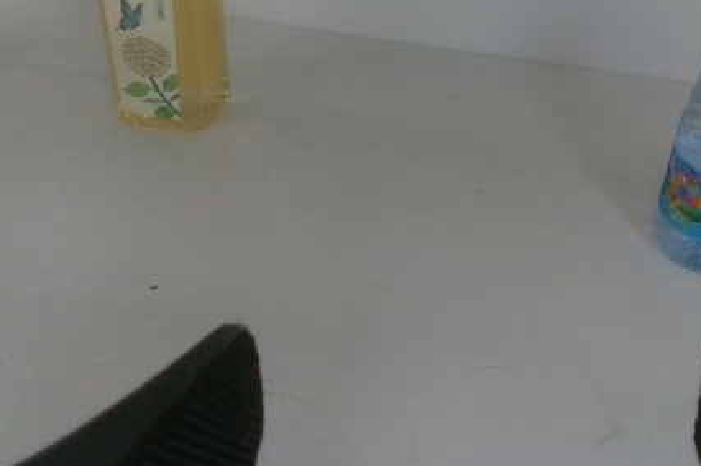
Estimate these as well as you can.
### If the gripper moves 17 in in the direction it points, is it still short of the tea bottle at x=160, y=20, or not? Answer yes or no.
no

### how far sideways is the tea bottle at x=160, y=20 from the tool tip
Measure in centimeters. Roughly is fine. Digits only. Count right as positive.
-17

